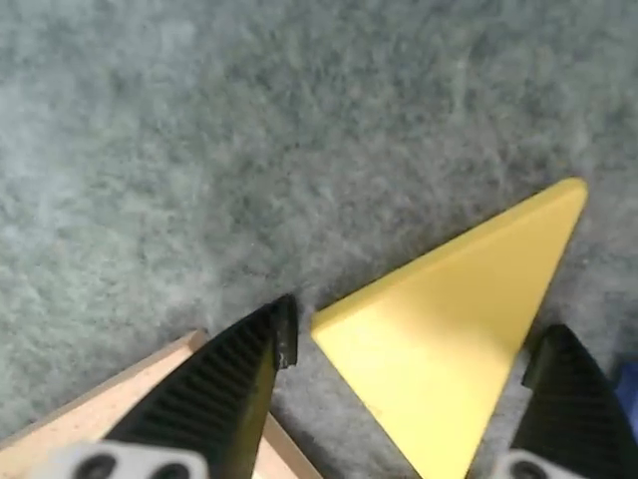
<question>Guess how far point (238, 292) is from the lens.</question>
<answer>12.0 centimeters</answer>
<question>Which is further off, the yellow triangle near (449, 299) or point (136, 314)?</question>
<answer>Point (136, 314)</answer>
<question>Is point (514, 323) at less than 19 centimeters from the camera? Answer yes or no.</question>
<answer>Yes</answer>
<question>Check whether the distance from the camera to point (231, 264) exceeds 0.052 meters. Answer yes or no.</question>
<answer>Yes</answer>
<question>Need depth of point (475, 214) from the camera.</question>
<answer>10.4 centimeters</answer>
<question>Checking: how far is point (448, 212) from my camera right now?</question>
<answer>10.5 centimeters</answer>
